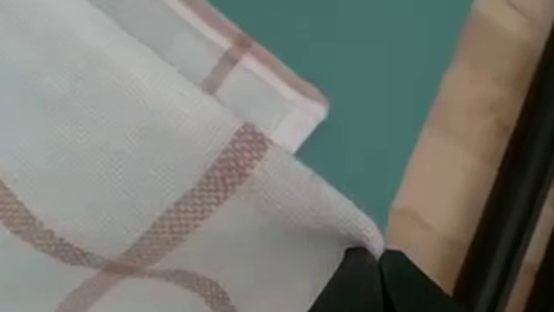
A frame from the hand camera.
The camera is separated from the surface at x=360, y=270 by 0.092 metres.
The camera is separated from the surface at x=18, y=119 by 0.176 metres.
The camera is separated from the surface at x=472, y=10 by 0.277 metres.
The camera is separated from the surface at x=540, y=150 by 0.272 metres.
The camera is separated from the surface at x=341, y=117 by 0.248 metres.
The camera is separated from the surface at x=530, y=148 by 0.273 metres.
